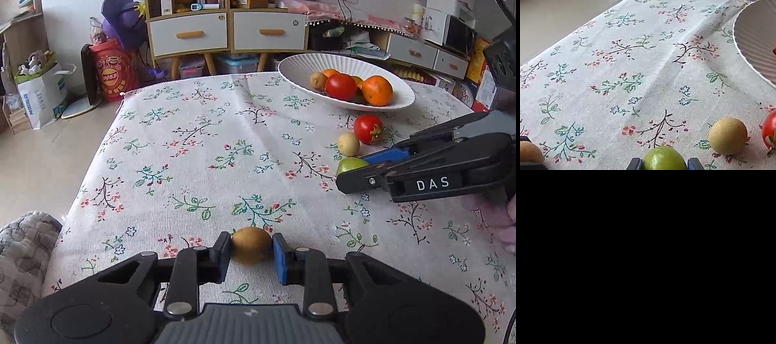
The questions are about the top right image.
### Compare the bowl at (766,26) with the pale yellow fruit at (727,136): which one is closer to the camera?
pale yellow fruit

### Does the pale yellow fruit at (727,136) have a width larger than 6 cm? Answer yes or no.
no

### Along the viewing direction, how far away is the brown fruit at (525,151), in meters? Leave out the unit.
0.172

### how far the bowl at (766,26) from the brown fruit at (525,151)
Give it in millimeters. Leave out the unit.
245

